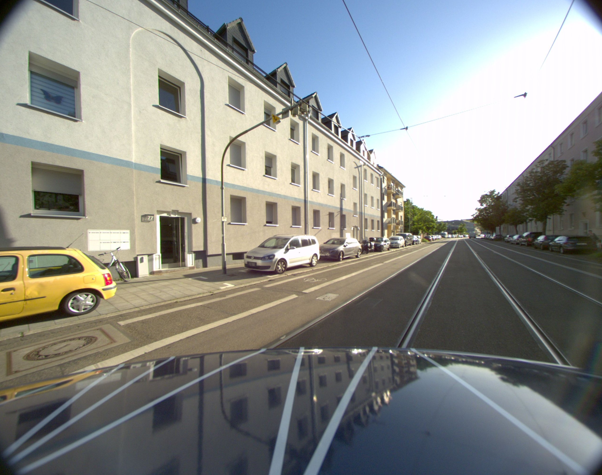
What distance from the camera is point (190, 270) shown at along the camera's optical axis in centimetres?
962

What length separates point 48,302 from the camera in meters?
4.03

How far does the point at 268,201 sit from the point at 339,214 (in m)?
9.82

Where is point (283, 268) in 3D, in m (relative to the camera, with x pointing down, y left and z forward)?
(1.32, 0.71, 9.06)

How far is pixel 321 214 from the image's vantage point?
56.6ft

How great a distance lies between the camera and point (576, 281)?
739 centimetres

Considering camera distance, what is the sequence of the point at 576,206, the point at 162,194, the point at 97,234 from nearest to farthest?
the point at 97,234, the point at 162,194, the point at 576,206

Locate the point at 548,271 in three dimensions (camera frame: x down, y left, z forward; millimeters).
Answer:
(1508, -11099, 9546)

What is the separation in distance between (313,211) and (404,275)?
29.7 ft

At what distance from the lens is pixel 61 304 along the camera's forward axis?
4155 mm

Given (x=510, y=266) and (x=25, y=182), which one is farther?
(x=510, y=266)

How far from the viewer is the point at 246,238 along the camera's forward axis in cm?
1201

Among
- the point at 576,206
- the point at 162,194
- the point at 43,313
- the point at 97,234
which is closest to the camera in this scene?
the point at 43,313

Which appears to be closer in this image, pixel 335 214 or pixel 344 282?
pixel 344 282

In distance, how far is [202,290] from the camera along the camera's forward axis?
6940mm

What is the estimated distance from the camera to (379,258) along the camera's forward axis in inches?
661

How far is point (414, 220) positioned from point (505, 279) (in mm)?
49067

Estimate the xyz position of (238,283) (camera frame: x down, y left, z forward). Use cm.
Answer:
(169, 232, 800)

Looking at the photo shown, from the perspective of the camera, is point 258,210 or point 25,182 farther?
point 258,210

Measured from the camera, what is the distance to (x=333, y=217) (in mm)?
20296

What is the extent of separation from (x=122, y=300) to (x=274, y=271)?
4728 millimetres

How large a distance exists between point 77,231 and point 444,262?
16853mm

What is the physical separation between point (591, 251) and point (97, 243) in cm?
2955
